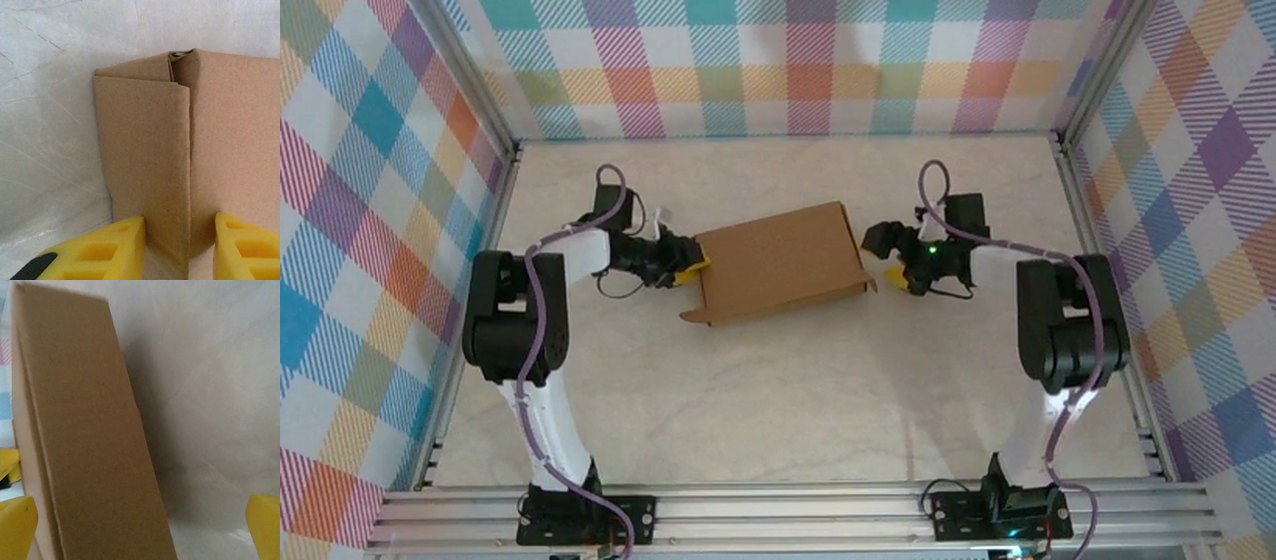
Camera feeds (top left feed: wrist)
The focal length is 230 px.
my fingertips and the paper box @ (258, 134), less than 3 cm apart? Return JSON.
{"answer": false}
